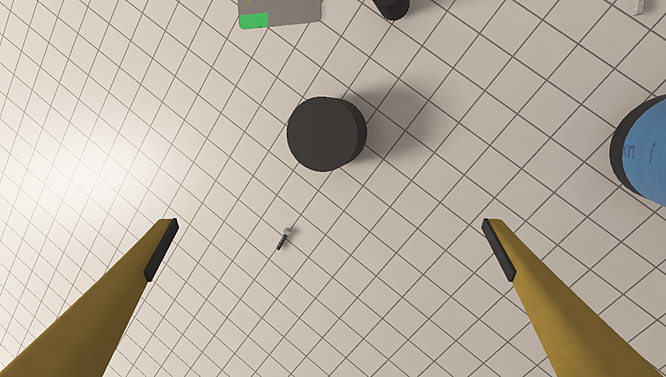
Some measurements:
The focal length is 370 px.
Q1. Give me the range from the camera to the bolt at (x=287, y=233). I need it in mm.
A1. Relative to the camera, the bolt at (x=287, y=233) sits at a depth of 246 mm.

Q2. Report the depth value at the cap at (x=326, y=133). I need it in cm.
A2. The cap at (x=326, y=133) is at a depth of 20 cm.

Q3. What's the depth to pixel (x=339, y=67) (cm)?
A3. Relative to the camera, pixel (x=339, y=67) sits at a depth of 22 cm.

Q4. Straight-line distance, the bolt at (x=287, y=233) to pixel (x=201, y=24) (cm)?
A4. distance from the bolt at (x=287, y=233) to pixel (x=201, y=24) is roughly 15 cm

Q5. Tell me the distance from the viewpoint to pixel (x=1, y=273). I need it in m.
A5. The estimated depth of pixel (x=1, y=273) from the camera is 0.35 m.

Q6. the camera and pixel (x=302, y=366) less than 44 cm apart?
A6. Yes

